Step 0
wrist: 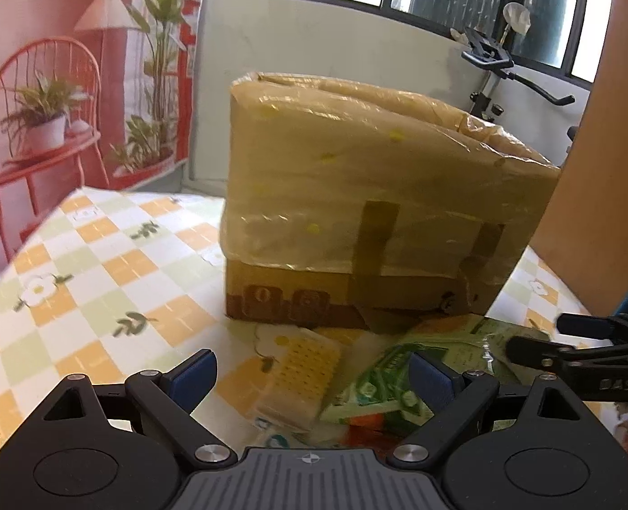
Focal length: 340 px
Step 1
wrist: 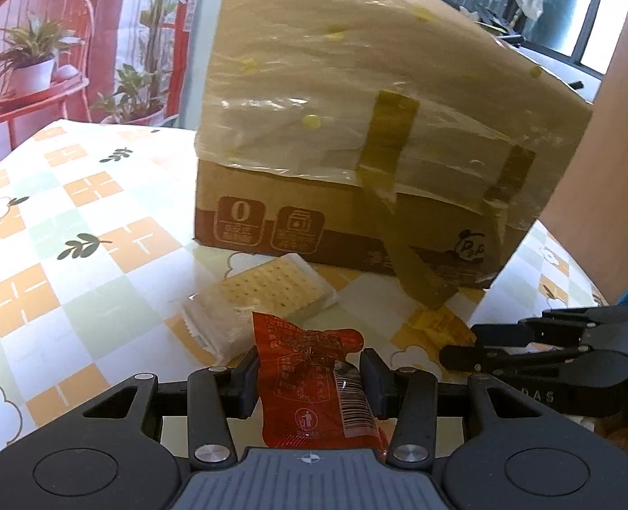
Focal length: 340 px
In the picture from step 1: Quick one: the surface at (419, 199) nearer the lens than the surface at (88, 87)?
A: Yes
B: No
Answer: A
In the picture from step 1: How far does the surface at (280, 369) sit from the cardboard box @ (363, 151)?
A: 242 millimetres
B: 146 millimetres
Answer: B
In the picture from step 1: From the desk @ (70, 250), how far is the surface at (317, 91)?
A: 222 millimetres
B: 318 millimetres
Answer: A
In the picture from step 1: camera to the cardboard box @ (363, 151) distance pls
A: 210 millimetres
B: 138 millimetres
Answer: A
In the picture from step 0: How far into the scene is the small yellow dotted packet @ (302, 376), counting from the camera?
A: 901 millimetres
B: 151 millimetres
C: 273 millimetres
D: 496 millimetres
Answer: C
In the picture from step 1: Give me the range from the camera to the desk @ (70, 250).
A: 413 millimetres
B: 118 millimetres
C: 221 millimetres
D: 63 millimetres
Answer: C
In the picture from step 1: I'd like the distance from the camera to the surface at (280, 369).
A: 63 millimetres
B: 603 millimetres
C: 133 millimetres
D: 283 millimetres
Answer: C
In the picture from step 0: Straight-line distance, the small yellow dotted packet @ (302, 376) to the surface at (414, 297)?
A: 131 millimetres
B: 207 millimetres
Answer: A
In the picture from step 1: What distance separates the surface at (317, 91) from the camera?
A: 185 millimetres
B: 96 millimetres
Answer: A
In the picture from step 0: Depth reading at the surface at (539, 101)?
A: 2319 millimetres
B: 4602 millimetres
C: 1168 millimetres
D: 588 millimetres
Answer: C
